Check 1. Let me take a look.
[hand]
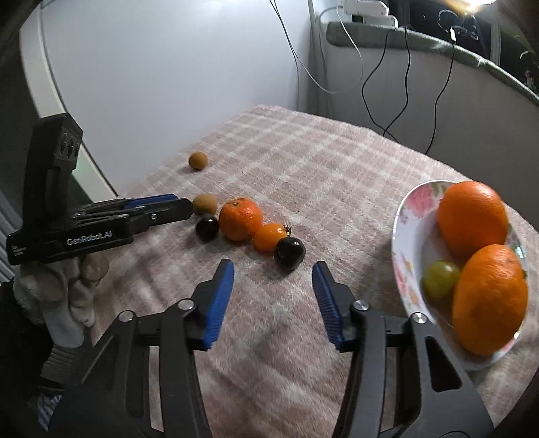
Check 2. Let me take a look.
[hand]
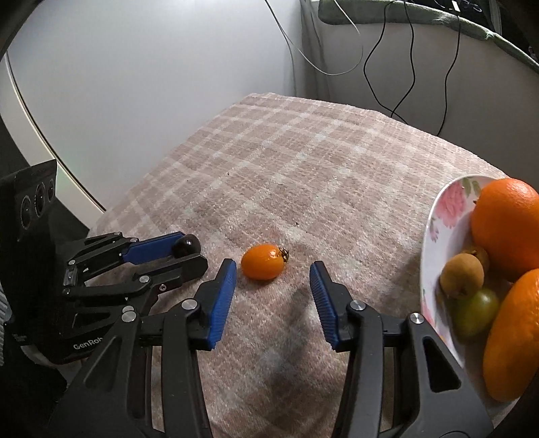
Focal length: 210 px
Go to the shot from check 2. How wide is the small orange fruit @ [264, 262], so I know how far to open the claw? 2.8 centimeters
